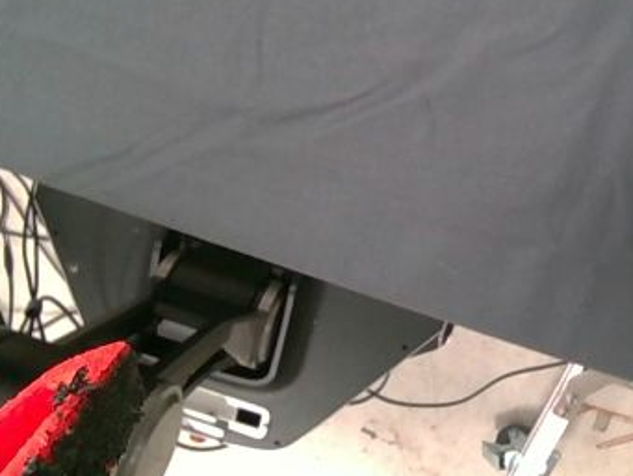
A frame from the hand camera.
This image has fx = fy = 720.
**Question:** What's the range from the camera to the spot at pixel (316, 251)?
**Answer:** It's about 34.7 centimetres away.

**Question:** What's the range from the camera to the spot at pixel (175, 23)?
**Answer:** It's about 32.1 centimetres away.

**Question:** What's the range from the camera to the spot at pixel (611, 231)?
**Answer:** It's about 30.8 centimetres away.

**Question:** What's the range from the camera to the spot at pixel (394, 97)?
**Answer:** It's about 31.0 centimetres away.

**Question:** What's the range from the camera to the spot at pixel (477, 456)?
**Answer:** It's about 139.6 centimetres away.

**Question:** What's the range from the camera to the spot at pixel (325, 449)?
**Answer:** It's about 147.1 centimetres away.

